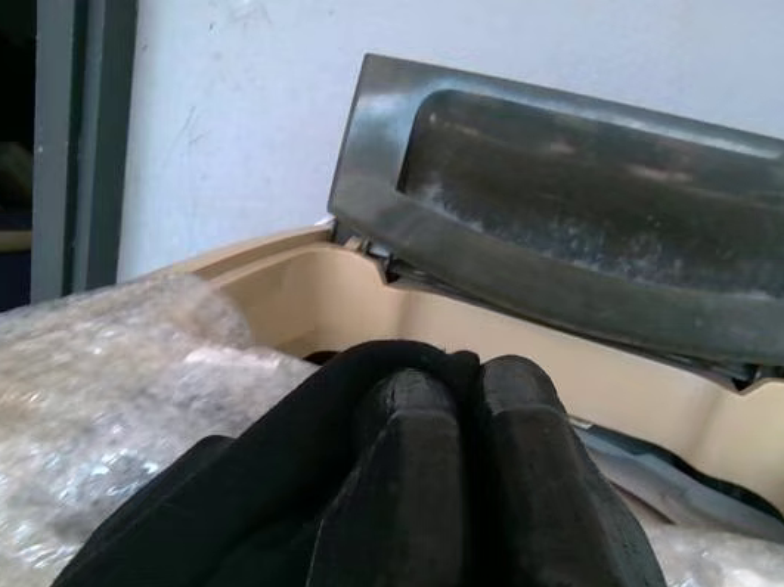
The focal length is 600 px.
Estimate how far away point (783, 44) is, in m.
0.504
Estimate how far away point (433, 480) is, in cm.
6.6
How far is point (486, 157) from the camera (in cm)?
47.4
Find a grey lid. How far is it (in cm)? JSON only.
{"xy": [666, 235], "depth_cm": 45.5}
